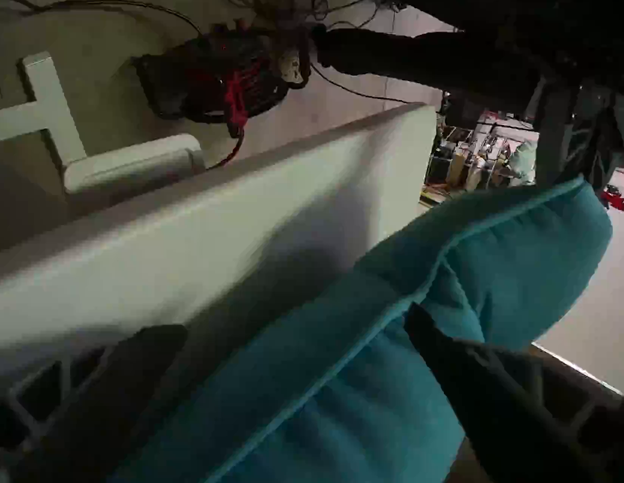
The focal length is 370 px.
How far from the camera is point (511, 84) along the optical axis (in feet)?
3.119

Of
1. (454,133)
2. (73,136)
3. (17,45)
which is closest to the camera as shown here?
(17,45)

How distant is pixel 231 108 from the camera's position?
2.533 feet

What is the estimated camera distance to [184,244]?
13.4cm

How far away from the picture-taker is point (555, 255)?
18.8 centimetres

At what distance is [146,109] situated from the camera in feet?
2.985

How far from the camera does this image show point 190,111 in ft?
2.985

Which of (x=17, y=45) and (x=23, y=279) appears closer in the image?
(x=23, y=279)

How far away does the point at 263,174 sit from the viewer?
0.534 feet

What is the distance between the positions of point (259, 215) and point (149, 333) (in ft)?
0.264

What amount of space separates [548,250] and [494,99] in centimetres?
101.4

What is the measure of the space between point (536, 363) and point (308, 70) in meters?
1.014

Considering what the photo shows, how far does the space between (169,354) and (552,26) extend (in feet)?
0.866

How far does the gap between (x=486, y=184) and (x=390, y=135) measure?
3.158 metres

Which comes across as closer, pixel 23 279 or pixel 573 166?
pixel 23 279

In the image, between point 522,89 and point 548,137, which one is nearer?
point 548,137

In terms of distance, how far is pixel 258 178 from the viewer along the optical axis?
0.160 metres

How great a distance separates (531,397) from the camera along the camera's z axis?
0.231 feet

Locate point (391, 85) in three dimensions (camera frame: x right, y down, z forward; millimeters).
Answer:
(498, -972, 2228)

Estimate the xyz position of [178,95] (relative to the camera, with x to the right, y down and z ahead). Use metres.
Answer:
(-0.363, -0.399, 0.957)

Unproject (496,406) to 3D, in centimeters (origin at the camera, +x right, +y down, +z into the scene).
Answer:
(3.9, 3.5, 7.4)

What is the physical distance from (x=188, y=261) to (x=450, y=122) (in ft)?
12.595

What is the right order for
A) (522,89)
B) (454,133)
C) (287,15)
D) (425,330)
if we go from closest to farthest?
(425,330) → (522,89) → (287,15) → (454,133)
